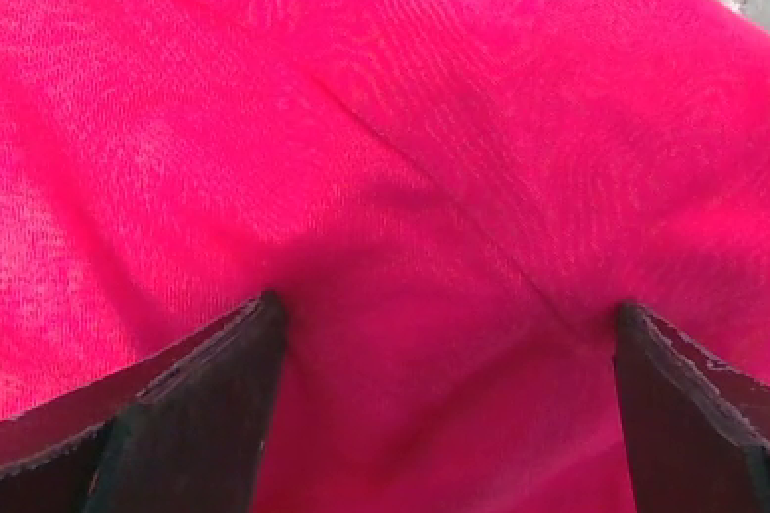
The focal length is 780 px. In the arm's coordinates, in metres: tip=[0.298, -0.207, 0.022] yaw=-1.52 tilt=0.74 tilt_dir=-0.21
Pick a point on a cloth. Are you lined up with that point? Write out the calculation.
Cloth: at (198, 36)
Going straight down, the gripper lands at: (444, 315)
Gap right in the picture ~ -0.043 m
Gap up in the picture ~ 0.052 m
Picture right, in the arm's axes = (cos(yaw), sin(yaw)) = (cos(-1.52), sin(-1.52)) = (0.051, -0.999)
Picture up, in the arm's axes = (-sin(yaw), cos(yaw)) = (0.999, 0.051)
Move = gap right * picture right + gap up * picture up = -0.043 * (0.051, -0.999) + 0.052 * (0.999, 0.051) = (0.050, 0.046) m
Target = tip + move = (0.298, -0.207) + (0.050, 0.046) = (0.348, -0.161) m
Length of the move = sqrt(0.050**2 + 0.046**2) = 0.068 m
Lined up (within 0.02 m)? 0.068 >= 0.02, so no
